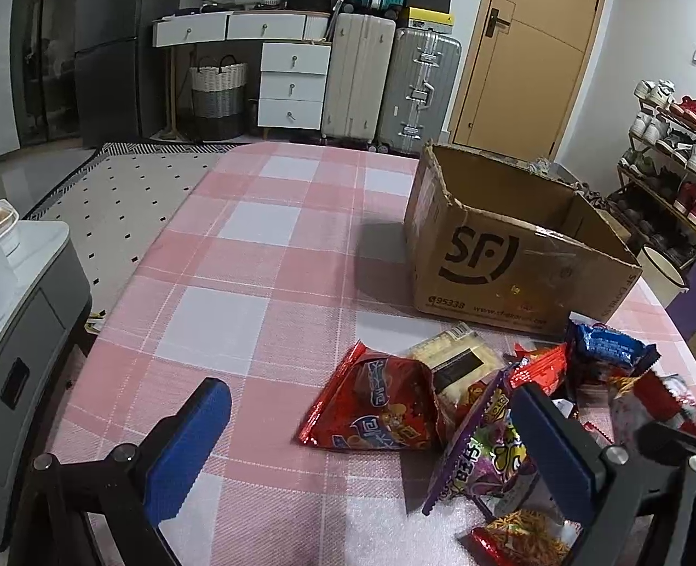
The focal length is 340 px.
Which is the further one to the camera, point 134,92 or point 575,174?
point 575,174

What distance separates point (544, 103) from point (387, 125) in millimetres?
1690

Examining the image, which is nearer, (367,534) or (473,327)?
(367,534)

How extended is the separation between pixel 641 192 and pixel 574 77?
1.325 m

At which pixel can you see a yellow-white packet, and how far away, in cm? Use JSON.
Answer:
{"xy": [457, 358], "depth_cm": 27.8}

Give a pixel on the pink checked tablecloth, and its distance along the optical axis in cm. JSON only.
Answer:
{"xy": [249, 281], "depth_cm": 34.0}

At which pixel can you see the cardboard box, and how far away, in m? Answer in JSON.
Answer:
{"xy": [512, 248], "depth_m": 0.266}

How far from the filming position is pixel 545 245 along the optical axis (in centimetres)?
25.8

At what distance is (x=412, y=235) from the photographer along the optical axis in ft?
1.281

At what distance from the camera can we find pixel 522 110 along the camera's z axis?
8.022 feet

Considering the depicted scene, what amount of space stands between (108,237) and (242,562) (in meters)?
1.446

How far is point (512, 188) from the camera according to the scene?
405 millimetres

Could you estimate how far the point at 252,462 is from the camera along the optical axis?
0.677ft

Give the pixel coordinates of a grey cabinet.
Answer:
[13,358]

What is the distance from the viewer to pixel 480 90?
2363mm

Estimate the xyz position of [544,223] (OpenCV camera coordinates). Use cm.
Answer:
(28.0, -8.7, 42.4)

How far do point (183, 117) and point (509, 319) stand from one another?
8.146 ft

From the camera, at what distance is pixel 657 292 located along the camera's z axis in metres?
1.066

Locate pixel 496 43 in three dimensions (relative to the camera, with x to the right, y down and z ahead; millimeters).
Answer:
(1160, -1973, 2056)

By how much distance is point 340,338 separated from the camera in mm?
301

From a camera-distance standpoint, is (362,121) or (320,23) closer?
(320,23)

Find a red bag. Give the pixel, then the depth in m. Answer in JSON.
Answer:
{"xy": [380, 407], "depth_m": 0.207}

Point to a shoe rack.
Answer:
(682, 171)
